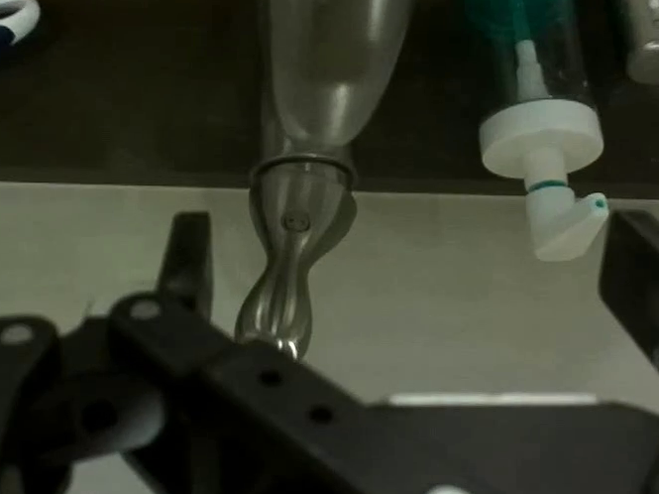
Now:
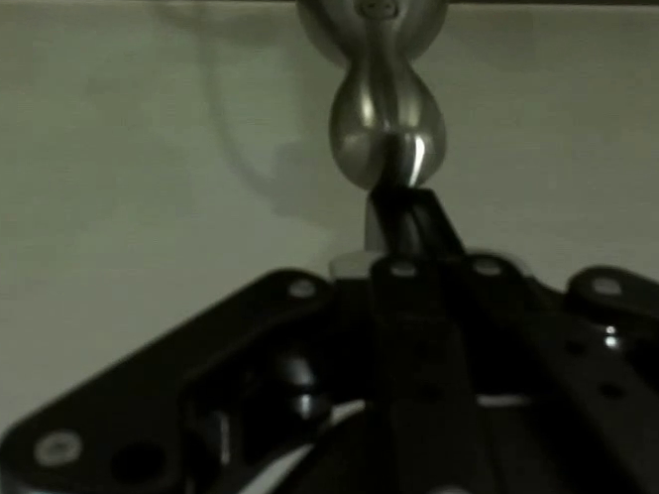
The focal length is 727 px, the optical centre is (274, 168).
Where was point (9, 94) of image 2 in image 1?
[18, 259]
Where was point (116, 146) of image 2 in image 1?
[104, 303]
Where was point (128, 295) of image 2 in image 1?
hidden
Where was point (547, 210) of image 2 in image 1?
[458, 359]
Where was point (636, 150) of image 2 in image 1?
[526, 310]
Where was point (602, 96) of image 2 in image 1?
[496, 266]
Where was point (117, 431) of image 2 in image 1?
on the gripper
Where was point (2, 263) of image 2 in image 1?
out of view
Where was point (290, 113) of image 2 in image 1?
[249, 277]
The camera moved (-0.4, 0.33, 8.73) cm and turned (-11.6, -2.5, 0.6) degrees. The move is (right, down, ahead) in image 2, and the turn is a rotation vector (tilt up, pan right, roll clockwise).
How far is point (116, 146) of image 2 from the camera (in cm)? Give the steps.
Same point in image 1: (104, 303)
Lens distortion: small
Corrected for the turn = (104, 303) rotated by (11.6, 2.5, -0.6) degrees = (140, 155)
Parallax in x = 140 - 116 = 24 px
Pixels from centre = 140 - 274 = -134 px
Depth = (focal length * move right - pixels from centre * move ahead) / parallax = (727 * (-0.4) - (-134) * 8.73) / 24 = (-290.8 - (-1169.82)) / 24 = 879.02 / 24 = 36.6 cm
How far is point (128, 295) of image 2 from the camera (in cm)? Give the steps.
Same point in image 1: hidden, so can't triangulate
Depth: about 36.2 cm
